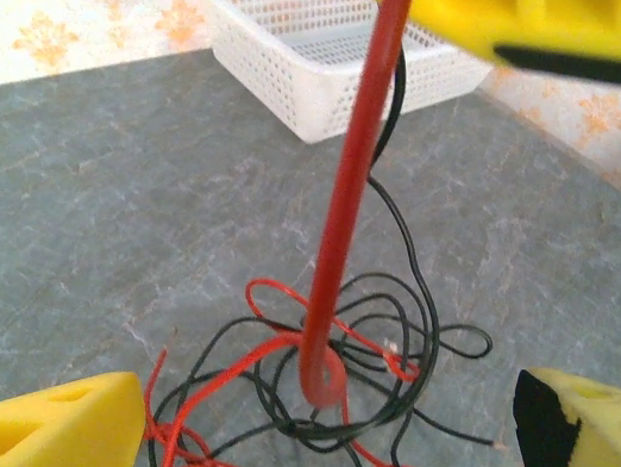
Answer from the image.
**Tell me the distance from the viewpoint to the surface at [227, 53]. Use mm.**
497

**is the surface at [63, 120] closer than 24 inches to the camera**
Yes

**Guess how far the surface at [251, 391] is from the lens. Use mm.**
291

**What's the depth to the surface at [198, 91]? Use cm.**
50.6

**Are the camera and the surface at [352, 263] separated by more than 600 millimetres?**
No

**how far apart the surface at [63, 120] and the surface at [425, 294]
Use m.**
0.363

